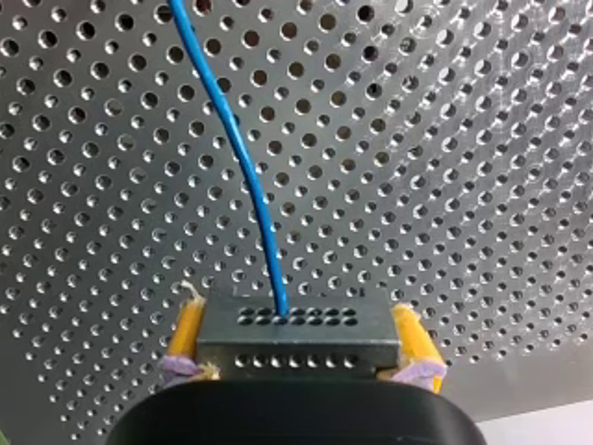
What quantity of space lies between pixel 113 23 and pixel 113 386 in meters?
0.24

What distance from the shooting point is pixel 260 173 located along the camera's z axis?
1.055 ft

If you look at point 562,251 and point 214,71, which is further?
point 562,251

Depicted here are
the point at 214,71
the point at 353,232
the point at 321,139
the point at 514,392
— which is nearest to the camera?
the point at 214,71

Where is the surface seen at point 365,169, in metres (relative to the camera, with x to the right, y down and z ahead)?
(0.040, -0.031, 0.325)

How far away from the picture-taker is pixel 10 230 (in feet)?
1.06

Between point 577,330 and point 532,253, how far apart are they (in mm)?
78

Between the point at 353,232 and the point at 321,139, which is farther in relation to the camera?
the point at 353,232

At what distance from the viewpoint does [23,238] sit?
327 millimetres

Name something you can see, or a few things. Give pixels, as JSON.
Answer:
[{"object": "hard plug", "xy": [295, 356]}, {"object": "blue cable", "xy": [247, 165]}]

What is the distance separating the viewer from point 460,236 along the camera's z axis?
35.5 centimetres

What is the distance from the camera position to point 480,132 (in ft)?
1.05

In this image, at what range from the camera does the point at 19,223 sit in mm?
321

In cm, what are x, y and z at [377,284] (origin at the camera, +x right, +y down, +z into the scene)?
(5.3, 4.1, 36.9)

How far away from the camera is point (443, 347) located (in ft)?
1.31

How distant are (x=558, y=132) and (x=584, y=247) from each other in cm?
8.8

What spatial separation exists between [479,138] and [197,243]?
0.582ft

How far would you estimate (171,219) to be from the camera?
334mm
